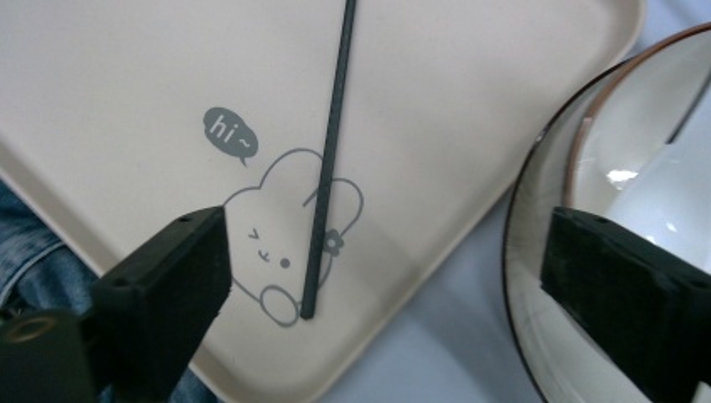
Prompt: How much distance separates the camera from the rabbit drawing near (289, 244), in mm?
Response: 170 millimeters

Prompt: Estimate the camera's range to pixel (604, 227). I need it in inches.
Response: 3.0 inches

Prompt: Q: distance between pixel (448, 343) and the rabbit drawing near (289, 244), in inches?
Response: 3.4 inches

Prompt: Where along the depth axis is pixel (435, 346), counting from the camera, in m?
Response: 0.164 meters

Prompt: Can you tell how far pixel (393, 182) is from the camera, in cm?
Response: 17.0 centimeters

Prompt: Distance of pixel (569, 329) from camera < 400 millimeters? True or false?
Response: true

